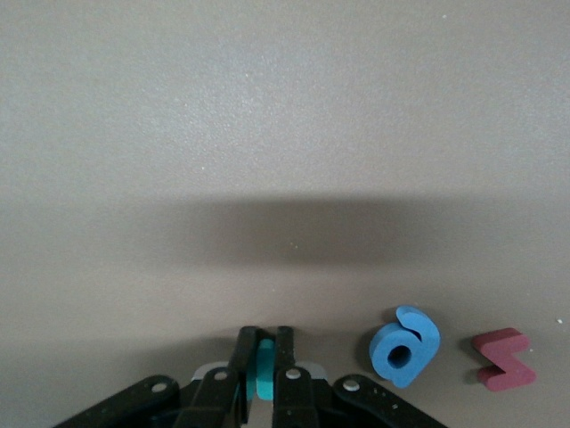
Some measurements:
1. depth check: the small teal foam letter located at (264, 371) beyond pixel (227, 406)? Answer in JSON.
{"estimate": true}
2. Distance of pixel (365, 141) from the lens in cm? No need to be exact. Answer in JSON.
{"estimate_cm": 15}
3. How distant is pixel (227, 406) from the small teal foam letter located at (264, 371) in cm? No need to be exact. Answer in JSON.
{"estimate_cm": 5}
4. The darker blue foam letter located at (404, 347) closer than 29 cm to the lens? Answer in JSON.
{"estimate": true}
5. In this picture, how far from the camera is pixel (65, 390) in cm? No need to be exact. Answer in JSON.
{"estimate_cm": 16}
